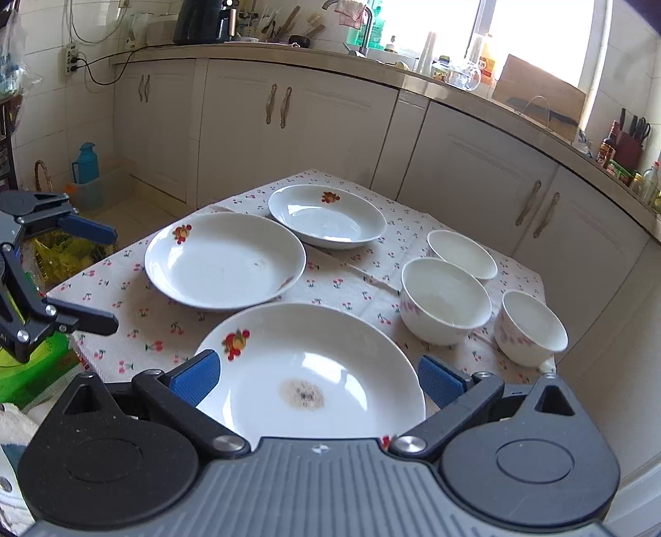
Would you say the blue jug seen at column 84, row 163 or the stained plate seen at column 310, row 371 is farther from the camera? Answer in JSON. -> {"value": "blue jug"}
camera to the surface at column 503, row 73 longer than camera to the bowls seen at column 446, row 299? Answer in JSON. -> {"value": true}
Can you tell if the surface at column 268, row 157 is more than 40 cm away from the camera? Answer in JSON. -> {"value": true}
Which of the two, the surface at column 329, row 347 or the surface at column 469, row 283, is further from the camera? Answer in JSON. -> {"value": "surface at column 469, row 283"}
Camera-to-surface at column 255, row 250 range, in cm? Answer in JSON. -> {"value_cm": 37}
